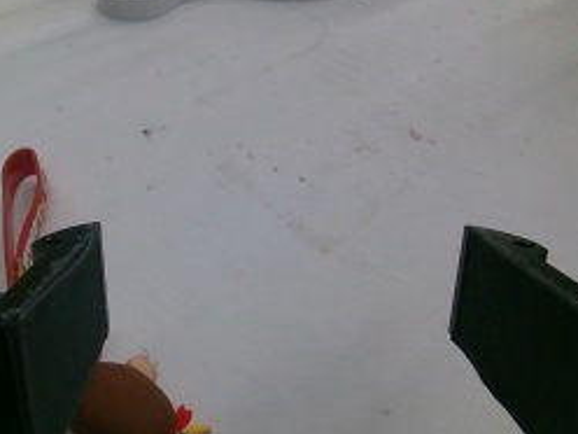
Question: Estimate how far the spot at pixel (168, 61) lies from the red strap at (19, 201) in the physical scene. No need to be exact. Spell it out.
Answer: one hundred thirty-nine millimetres

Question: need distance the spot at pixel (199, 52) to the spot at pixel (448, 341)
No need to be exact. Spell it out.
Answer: two hundred thirty-four millimetres

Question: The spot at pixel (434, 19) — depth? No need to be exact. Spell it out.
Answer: three hundred eighty millimetres

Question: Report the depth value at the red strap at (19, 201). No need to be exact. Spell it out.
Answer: two hundred twenty-six millimetres

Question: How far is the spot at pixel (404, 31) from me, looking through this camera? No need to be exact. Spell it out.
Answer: three hundred sixty-six millimetres

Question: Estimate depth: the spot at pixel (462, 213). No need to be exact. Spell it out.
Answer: two hundred forty-eight millimetres

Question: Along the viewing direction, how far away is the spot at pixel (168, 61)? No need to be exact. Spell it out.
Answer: three hundred eighteen millimetres

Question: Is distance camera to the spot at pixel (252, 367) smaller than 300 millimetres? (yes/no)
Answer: yes

